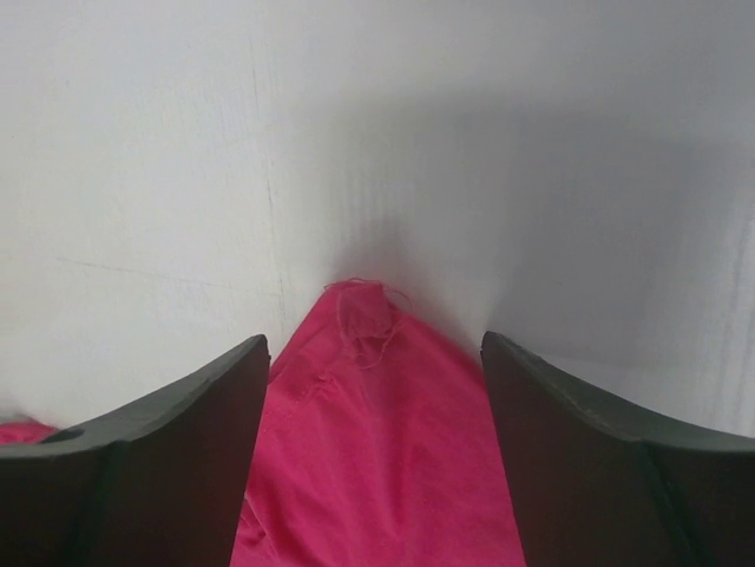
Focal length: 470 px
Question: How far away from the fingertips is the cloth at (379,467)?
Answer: Around 71 millimetres.

